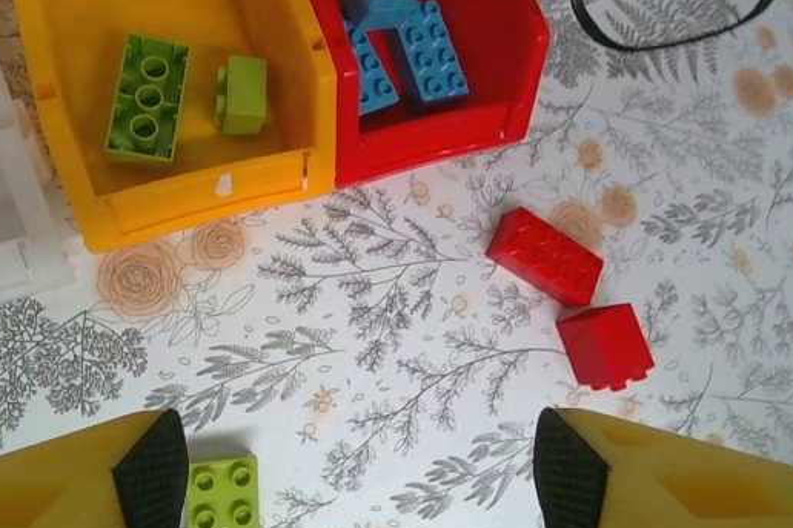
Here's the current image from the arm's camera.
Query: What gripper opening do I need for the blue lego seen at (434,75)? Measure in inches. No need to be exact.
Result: 1
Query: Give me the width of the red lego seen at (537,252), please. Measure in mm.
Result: 34
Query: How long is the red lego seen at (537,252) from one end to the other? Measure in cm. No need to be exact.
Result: 7
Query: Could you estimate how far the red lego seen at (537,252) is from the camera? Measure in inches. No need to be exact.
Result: 13
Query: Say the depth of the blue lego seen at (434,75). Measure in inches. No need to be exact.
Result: 14
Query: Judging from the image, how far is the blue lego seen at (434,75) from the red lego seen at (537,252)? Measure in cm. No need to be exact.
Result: 12
